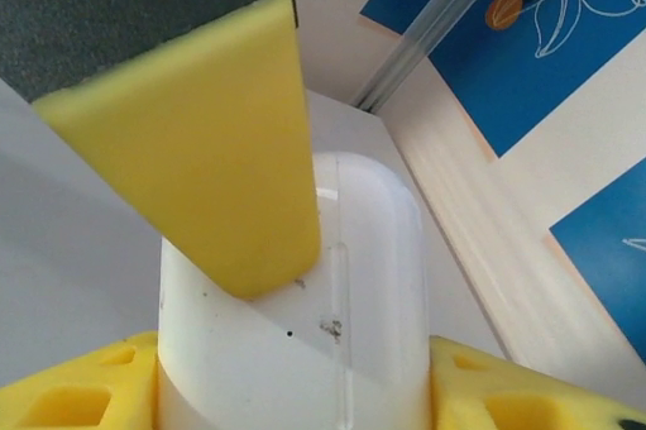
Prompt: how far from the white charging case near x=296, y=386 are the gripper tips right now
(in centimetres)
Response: The white charging case near x=296, y=386 lies roughly 3 centimetres from the fingertips.

